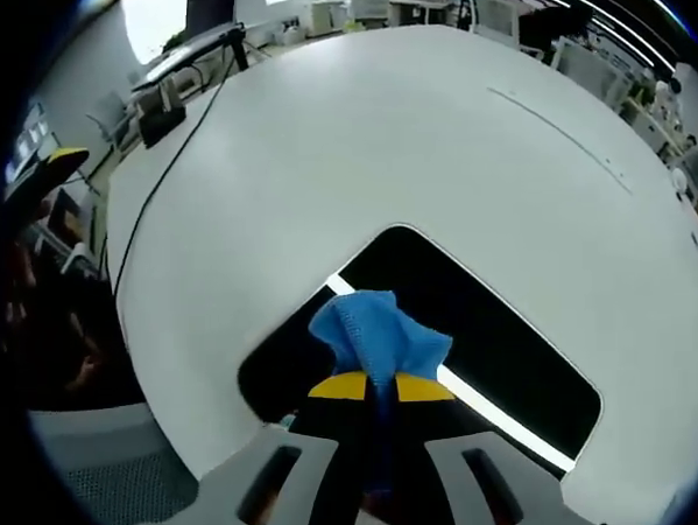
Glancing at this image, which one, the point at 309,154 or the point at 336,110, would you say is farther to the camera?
the point at 336,110

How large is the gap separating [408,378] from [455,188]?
15.6 centimetres

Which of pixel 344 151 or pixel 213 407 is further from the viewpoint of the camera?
pixel 344 151

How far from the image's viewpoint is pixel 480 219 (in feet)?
0.554

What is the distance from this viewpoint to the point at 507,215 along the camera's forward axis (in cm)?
16.9

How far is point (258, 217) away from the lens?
0.188 meters

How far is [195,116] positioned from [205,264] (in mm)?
332

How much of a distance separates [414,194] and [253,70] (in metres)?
0.487

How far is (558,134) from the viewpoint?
22.4 centimetres

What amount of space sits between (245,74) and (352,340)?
1.851ft

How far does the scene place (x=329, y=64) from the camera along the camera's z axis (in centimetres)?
33.6

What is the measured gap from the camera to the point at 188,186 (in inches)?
8.72

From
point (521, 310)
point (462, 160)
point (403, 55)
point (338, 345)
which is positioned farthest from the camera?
point (403, 55)

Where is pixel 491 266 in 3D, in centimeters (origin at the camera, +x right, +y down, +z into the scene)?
(9.9, 0.3, 15.2)

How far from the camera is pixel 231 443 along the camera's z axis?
115 mm

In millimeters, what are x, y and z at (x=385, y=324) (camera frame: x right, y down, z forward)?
(16, 28, 109)

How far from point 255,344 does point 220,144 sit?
0.244 m

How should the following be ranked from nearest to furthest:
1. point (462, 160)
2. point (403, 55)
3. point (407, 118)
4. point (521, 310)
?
point (521, 310), point (462, 160), point (407, 118), point (403, 55)

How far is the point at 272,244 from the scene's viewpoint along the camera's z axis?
0.175 m

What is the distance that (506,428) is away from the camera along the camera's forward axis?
0.101 meters

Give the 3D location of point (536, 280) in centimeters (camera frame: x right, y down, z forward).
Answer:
(13.8, 1.4, 14.3)

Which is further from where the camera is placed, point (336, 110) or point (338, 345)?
point (336, 110)

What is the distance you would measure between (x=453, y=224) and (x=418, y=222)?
0.027 metres
